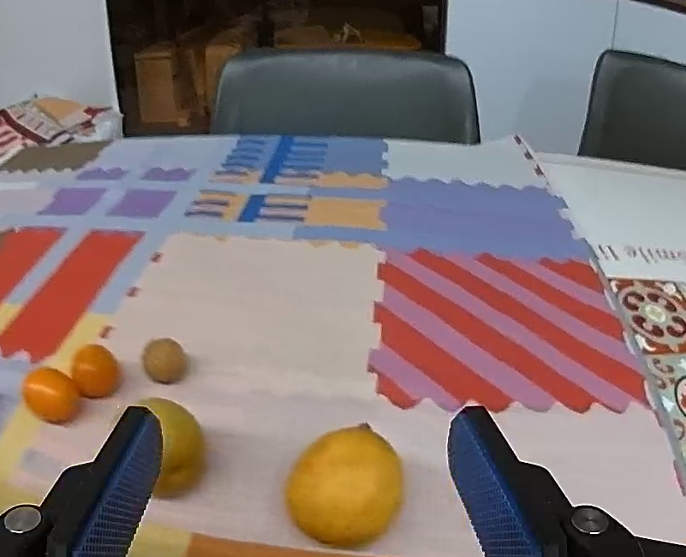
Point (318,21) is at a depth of 1.23 metres.
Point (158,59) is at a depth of 1.30 metres.
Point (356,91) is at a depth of 0.71 metres.
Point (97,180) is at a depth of 0.57 metres.
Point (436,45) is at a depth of 1.17 metres.
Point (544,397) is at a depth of 0.31 metres.
